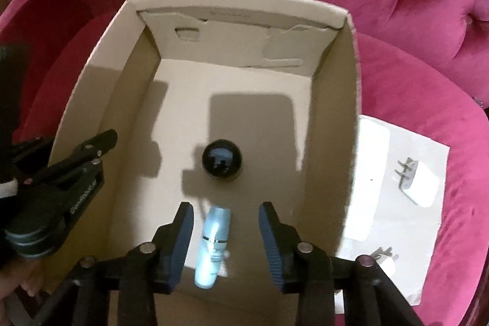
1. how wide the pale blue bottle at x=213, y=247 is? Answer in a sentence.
The physical width of the pale blue bottle at x=213, y=247 comes out to 1.1 in.
